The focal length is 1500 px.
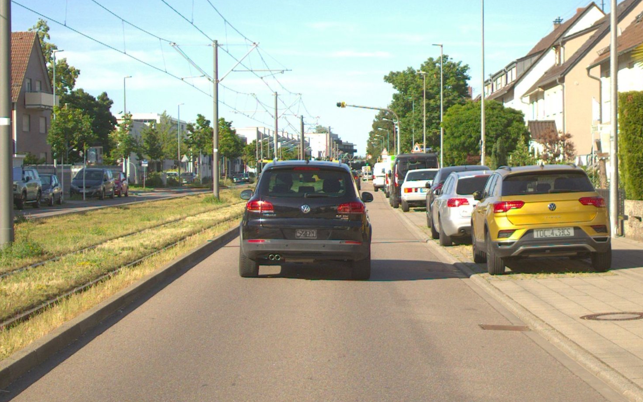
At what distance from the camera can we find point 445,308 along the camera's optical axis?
55.6ft

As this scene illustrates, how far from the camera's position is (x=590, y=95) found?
7877 centimetres

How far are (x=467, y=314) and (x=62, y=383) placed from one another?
21.9 ft

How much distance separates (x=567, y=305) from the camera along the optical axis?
661 inches

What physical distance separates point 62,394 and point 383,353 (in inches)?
137

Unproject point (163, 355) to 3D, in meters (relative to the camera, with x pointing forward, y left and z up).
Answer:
(12.15, 1.27, -1.24)

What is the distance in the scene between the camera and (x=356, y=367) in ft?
38.5

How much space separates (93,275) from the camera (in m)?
20.1

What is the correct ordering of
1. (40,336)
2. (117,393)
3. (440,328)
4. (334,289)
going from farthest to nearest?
1. (334,289)
2. (440,328)
3. (40,336)
4. (117,393)

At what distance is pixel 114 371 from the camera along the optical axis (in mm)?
11194

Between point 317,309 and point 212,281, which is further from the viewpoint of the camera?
point 212,281

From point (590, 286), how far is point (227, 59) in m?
48.0

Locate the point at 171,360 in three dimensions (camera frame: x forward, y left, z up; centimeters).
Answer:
(1205, 120, -127)

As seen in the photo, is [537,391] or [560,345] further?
[560,345]

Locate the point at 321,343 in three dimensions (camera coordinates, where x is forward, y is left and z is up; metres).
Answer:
(13.24, -0.01, -1.25)

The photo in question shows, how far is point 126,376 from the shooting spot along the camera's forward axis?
10.9 m

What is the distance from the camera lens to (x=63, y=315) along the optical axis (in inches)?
567

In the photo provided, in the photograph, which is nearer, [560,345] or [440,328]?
[560,345]

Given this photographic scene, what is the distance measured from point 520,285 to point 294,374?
353 inches

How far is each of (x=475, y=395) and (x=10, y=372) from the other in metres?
3.19

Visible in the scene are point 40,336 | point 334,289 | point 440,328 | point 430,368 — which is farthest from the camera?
point 334,289

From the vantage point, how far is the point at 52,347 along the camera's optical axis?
38.4ft

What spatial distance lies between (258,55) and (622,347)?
53.8 m
